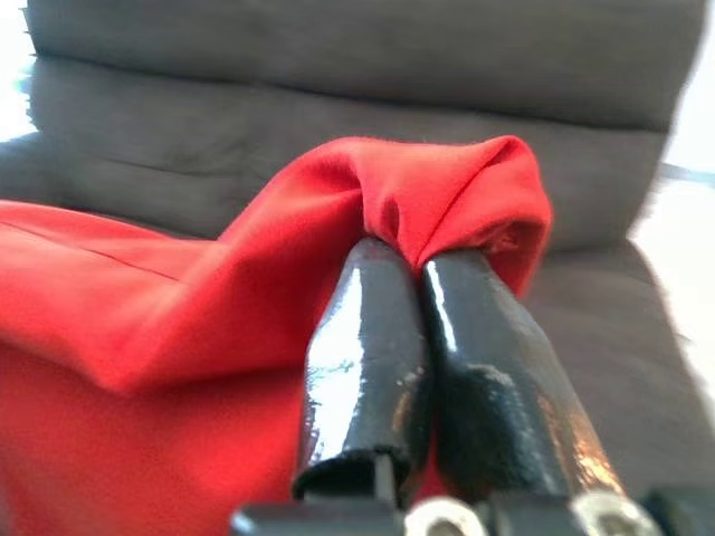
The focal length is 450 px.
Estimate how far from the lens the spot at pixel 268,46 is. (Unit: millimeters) 812 millimeters
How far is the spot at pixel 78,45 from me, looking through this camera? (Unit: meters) 0.925 meters
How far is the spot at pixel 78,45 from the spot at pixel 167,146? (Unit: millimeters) 293 millimeters
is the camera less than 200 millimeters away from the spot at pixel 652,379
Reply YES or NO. NO
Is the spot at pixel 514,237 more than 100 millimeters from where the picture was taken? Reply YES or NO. NO
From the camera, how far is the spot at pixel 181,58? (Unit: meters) 0.859 meters
